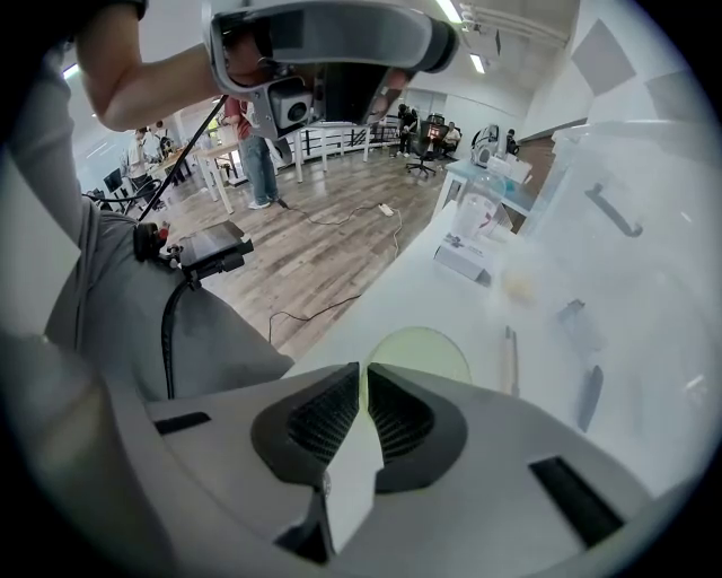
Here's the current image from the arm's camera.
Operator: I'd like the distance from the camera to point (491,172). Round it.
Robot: 0.23 m.
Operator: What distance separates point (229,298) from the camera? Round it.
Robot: 1.10 m.
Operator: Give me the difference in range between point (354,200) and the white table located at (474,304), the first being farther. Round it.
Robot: 1.74 m.
